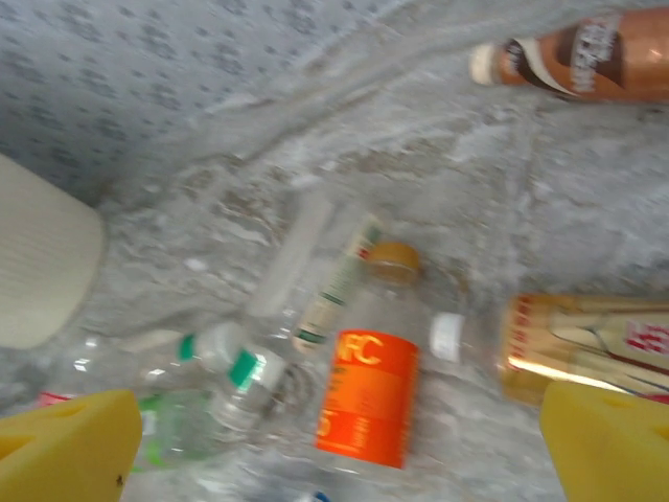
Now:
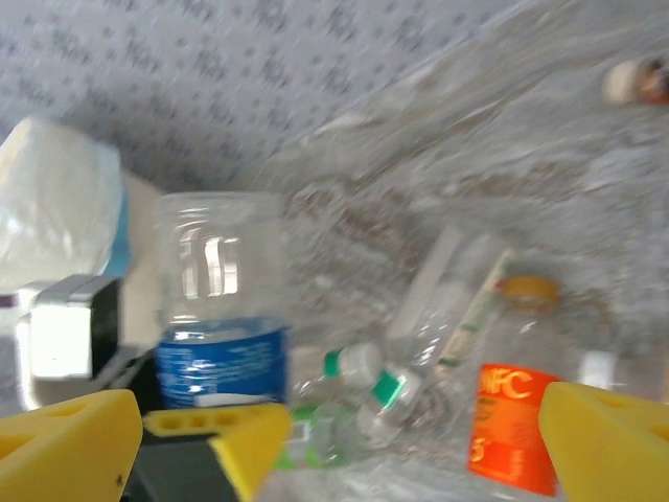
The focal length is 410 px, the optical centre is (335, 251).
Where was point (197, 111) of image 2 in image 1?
[66, 75]
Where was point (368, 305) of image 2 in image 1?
[240, 286]
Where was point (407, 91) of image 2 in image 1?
[297, 73]
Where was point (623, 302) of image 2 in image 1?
[480, 271]
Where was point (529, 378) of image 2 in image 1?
[381, 343]
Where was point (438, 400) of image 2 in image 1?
[302, 381]
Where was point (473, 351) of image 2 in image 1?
[338, 326]
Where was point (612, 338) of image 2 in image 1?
[468, 305]
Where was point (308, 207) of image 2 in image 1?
[189, 188]
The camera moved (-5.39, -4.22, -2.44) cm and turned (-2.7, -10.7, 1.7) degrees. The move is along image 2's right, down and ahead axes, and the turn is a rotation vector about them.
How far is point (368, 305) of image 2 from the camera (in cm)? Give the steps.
Same point in image 1: (240, 286)
Lens distortion: small
With the camera's turn undone = (240, 286) rotated by (2.7, 10.7, -1.7) degrees = (319, 268)
Parallax in x = 319 − 368 = -49 px
Pixels from centre = 319 − 335 = -16 px
Depth = (focal length × move right − pixels from centre × move ahead) / parallax = (410 × (-5.39) − (-16) × (-2.44)) / (-49) = (-2209.9 − 39.04) / (-49) = -2248.94 / (-49) = 45.9 cm
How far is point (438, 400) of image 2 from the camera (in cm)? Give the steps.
Same point in image 1: (302, 381)
Lens distortion: small
With the camera's turn undone = (302, 381) rotated by (2.7, 10.7, -1.7) degrees = (382, 360)
Parallax in x = 382 − 438 = -56 px
Pixels from centre = 382 − 335 = 47 px
Depth = (focal length × move right − pixels from centre × move ahead) / parallax = (410 × (-5.39) − 47 × (-2.44)) / (-56) = (-2209.9 − (-114.68)) / (-56) = -2095.22 / (-56) = 37.4 cm
